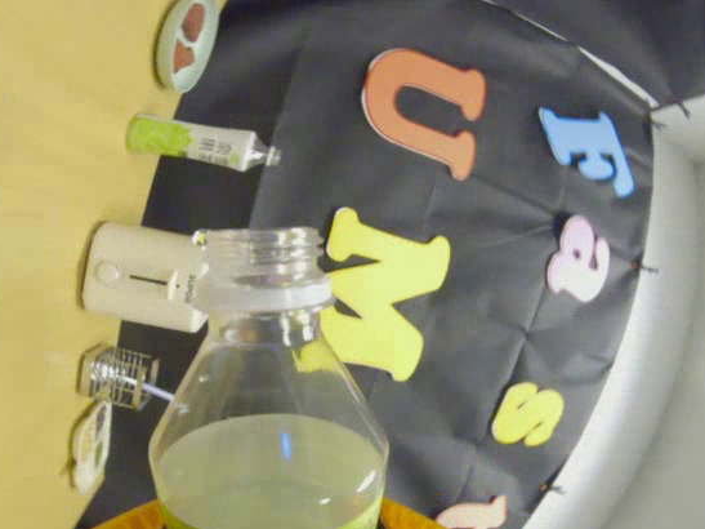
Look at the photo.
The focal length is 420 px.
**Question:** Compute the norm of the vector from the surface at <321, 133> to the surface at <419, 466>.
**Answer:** around 89.1cm

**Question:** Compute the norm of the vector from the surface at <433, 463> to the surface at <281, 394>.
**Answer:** around 100.6cm

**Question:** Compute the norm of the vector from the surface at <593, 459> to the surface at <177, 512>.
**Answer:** around 152.4cm

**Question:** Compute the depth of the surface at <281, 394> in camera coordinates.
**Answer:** around 8.2cm

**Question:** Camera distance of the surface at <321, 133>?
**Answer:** around 78.3cm

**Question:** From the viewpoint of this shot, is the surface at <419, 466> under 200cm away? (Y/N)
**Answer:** Y

